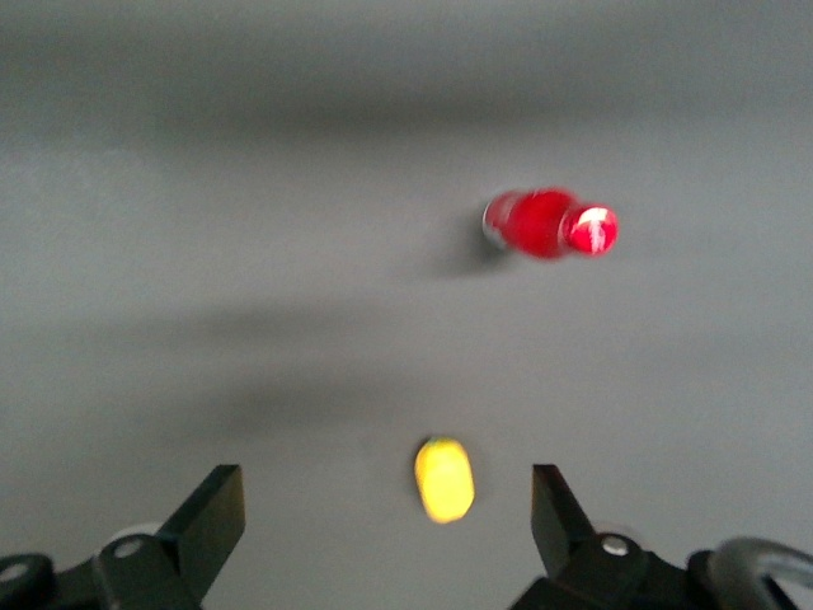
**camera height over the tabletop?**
447 millimeters

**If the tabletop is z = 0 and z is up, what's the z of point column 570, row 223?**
176 millimeters

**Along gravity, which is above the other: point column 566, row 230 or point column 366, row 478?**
Point column 566, row 230

